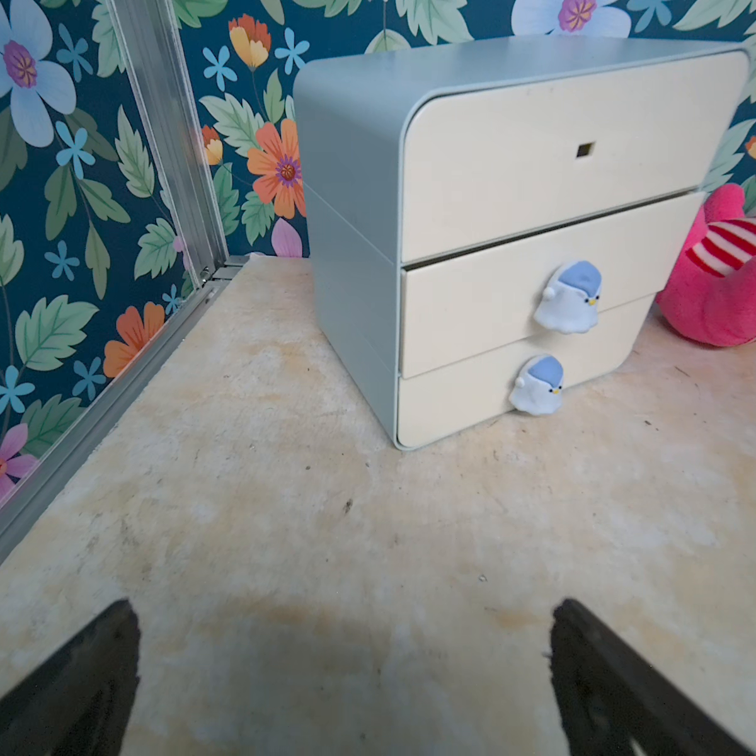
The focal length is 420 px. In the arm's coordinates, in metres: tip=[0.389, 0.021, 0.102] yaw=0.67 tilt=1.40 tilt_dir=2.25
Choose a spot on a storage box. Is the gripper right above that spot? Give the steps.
Storage box: pixel (494, 161)
Spot straight below the gripper: (373, 745)
Gap right in the image ≈ 0.054 m
Gap up in the image ≈ 0.129 m
Image right, in the arm's axes = (cos(yaw), sin(yaw)) = (cos(0.67), sin(0.67)) = (0.784, 0.621)
Image up, in the arm's axes = (-sin(yaw), cos(yaw)) = (-0.621, 0.784)
Move = gap right · image right + gap up · image up = 0.054 · (0.784, 0.621) + 0.129 · (-0.621, 0.784) = (-0.038, 0.135) m
Target = tip + move = (0.389, 0.021) + (-0.038, 0.135) = (0.351, 0.156) m
Distance to move = √((-0.038)² + 0.135²) = 0.140 m
Lined up (within 0.02 m)? 0.140 ≥ 0.02, so no
